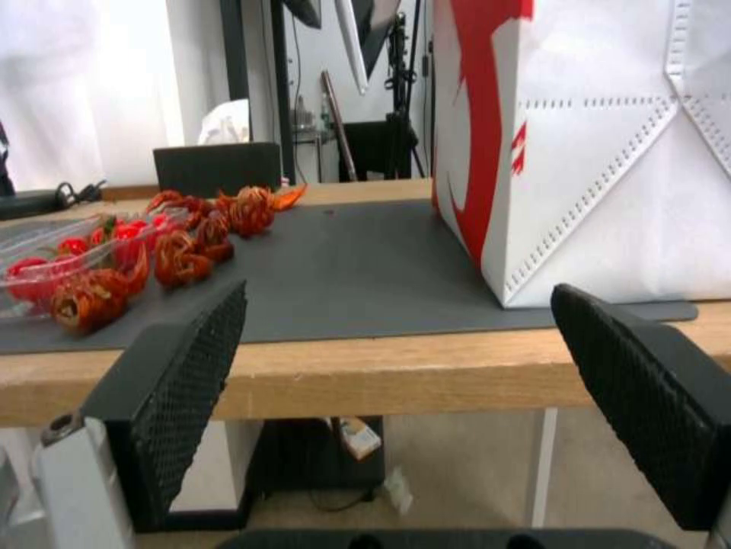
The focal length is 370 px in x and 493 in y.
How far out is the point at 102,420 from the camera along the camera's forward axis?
0.07m

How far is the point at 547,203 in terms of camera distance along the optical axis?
0.745 feet

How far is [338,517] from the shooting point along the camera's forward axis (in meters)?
1.08

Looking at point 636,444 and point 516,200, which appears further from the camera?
point 516,200

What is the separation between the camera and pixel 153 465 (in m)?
0.07

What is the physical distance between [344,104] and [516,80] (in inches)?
103.25

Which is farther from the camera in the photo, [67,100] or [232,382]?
[67,100]

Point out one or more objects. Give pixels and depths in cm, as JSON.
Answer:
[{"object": "bag", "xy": [609, 152], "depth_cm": 22.2}]

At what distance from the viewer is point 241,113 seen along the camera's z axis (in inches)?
30.99

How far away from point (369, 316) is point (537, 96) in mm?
143

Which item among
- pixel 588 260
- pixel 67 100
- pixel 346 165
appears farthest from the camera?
pixel 346 165

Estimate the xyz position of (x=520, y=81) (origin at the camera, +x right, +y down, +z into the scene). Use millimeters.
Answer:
(88, -83, 210)

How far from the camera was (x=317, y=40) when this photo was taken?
8.400 ft

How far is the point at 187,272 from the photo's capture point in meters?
0.30

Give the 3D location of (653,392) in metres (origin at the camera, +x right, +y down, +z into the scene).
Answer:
(0.062, 0.019, 0.079)

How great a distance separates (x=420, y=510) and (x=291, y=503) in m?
0.39

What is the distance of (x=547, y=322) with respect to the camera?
0.23 metres

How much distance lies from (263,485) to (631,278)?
1.16 meters
